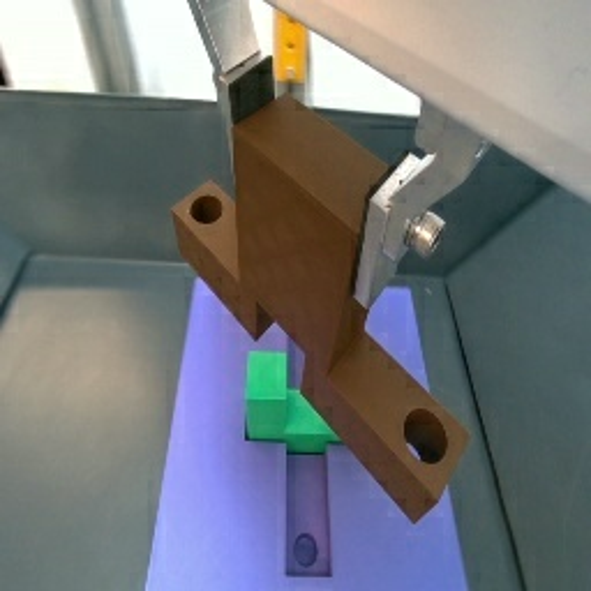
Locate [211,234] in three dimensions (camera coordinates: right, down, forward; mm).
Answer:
(-45, -26, 208)

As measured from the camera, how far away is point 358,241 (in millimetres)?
118

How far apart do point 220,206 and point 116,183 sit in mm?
243

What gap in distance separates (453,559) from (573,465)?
0.13 meters

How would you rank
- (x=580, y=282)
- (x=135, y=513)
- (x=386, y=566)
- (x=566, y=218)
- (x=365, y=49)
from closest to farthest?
1. (x=365, y=49)
2. (x=386, y=566)
3. (x=135, y=513)
4. (x=580, y=282)
5. (x=566, y=218)

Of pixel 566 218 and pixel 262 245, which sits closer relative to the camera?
pixel 262 245

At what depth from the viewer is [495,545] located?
32.2 cm

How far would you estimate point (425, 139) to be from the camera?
0.310 ft

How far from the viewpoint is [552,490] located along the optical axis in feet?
1.01

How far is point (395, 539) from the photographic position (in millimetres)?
270

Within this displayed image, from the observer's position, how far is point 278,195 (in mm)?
135

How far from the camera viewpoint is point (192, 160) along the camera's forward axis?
0.39 metres

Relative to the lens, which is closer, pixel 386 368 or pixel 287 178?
pixel 287 178

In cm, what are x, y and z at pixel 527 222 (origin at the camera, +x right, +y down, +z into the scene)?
(27.0, -6.1, 40.4)

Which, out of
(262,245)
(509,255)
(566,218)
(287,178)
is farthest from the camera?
(509,255)

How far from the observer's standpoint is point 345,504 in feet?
0.92

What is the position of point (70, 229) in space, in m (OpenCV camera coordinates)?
(-0.266, -0.060, 0.435)

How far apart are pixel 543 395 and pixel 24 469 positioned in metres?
0.49

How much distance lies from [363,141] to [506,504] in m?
0.30

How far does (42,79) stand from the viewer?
409mm

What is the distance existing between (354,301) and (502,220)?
14.40 inches

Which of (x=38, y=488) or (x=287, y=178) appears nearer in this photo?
(x=287, y=178)

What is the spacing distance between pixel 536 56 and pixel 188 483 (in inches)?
11.39
